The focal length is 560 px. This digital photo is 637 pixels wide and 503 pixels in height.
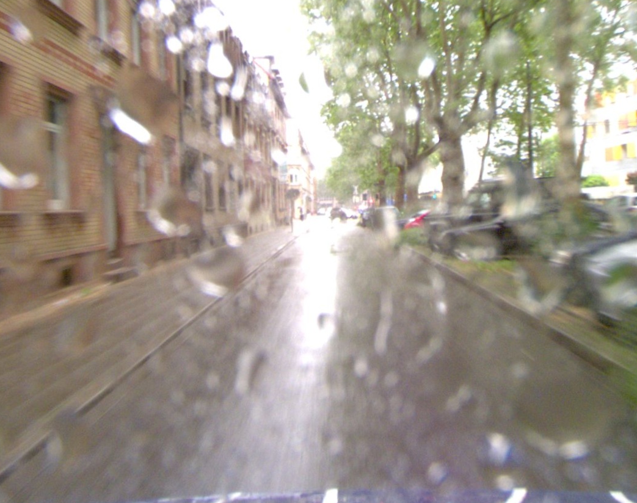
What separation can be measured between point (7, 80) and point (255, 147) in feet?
82.6

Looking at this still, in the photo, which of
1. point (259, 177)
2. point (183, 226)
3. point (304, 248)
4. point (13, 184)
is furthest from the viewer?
point (259, 177)

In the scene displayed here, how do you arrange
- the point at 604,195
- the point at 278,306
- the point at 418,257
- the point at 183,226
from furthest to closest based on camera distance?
the point at 604,195 > the point at 183,226 > the point at 418,257 > the point at 278,306

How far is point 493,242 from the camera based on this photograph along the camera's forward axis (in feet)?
42.6

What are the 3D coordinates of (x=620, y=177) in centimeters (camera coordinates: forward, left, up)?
(5185, -2877, 706)

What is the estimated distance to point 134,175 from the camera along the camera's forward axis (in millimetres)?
12710

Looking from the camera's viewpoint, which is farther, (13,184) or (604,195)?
(604,195)

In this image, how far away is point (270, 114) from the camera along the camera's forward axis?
40.8 metres

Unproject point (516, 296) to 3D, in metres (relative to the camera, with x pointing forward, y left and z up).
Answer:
(9.07, -3.23, -0.71)

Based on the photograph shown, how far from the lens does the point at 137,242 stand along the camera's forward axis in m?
12.9

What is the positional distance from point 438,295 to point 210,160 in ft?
43.0

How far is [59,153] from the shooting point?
974cm

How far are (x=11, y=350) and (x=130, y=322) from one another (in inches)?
67.5

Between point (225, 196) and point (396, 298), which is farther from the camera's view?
point (225, 196)

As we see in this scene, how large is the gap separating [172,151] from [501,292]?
416 inches

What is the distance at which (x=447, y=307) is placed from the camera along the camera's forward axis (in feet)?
28.4

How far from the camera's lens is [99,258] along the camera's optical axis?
35.2 feet

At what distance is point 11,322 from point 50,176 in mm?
2967

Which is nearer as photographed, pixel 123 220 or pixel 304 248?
pixel 123 220

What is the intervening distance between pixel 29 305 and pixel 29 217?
1.33 meters

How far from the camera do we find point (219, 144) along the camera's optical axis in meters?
22.4

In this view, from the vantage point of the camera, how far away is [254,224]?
30.8 metres

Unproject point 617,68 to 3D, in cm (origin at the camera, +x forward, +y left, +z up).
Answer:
(3110, -1736, 1066)
